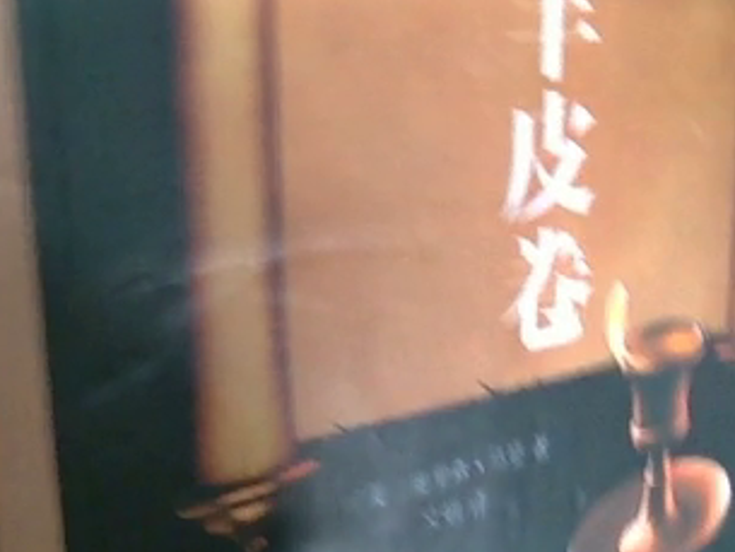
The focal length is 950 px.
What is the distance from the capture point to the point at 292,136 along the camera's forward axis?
0.102 metres

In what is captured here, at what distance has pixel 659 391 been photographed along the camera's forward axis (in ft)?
0.489

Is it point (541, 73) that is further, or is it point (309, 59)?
point (541, 73)

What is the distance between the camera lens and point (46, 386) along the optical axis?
87 millimetres

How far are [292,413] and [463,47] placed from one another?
0.048m

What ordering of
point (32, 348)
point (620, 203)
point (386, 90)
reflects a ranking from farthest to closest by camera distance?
1. point (620, 203)
2. point (386, 90)
3. point (32, 348)

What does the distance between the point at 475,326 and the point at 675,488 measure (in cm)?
5.6

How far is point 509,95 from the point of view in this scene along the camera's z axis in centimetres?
12.1

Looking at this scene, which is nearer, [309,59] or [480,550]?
[309,59]

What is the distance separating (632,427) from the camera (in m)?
0.146

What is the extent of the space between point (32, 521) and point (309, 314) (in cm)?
3.7

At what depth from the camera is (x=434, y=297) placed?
117mm

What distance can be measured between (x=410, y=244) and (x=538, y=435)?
0.037m

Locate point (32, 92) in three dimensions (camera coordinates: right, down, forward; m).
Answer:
(-0.030, -0.017, 0.083)

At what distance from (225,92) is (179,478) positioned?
4.0 cm

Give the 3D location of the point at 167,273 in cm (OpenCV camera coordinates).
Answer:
(-2.0, 0.0, 9.4)

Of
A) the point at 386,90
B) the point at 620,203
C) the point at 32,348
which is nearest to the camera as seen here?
the point at 32,348

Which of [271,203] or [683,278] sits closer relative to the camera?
[271,203]

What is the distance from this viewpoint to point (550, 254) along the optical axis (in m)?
0.130

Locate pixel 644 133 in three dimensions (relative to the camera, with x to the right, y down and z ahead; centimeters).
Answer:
(3.9, -2.0, 13.8)

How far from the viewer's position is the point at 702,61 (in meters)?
0.144

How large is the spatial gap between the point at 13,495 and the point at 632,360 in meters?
0.093

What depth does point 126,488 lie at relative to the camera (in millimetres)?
93
